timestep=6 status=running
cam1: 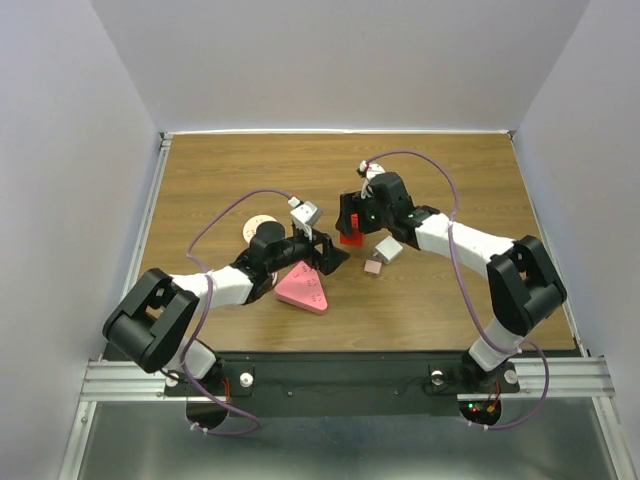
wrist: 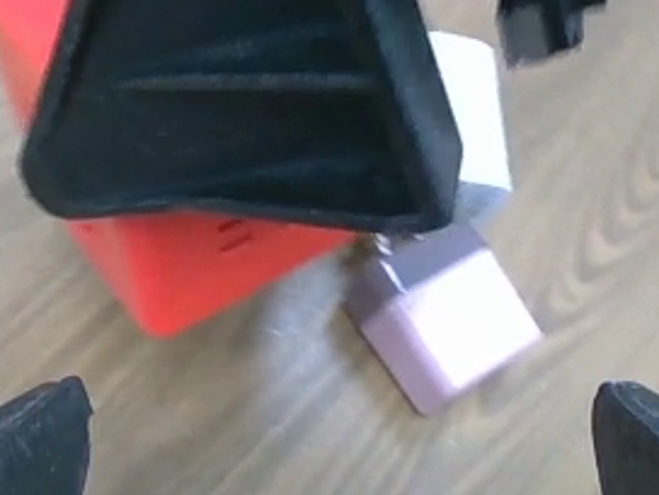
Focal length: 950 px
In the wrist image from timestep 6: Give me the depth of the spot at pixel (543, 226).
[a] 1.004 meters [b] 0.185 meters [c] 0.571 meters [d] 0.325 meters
d
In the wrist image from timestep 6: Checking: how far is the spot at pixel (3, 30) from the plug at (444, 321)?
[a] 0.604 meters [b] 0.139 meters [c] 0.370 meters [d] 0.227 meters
b
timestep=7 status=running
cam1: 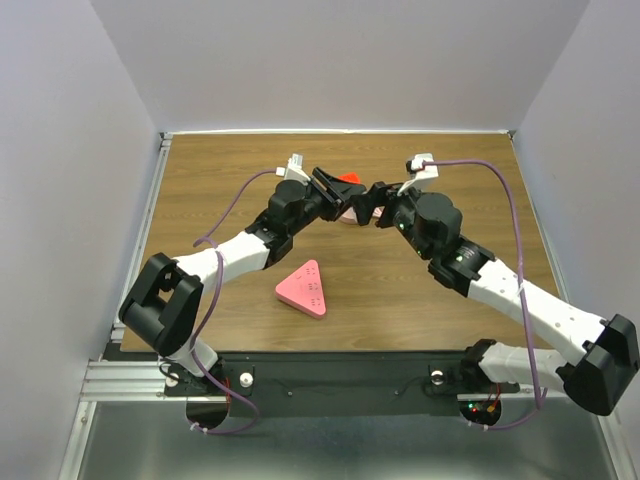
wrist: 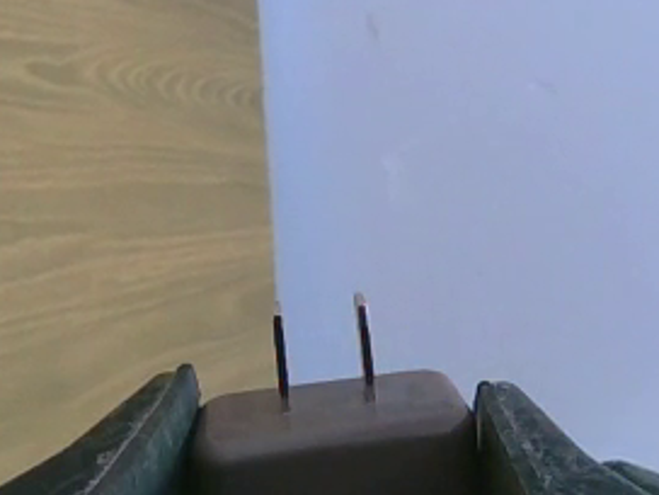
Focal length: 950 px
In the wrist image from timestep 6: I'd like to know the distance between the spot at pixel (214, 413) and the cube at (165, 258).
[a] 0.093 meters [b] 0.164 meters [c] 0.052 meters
a
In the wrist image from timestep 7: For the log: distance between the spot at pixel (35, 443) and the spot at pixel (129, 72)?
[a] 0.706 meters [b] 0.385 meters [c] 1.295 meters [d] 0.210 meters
d
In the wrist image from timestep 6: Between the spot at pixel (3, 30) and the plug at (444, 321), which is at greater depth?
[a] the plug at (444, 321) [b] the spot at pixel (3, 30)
a
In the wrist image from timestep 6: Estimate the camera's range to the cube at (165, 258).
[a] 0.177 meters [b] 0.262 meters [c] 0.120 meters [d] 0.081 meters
a
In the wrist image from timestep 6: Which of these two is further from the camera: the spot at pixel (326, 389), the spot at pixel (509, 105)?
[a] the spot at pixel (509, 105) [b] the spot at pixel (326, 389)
a
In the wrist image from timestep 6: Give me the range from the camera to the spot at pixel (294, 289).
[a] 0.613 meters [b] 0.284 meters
b
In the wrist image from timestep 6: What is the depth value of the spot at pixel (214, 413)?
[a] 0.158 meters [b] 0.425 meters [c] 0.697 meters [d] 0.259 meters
d
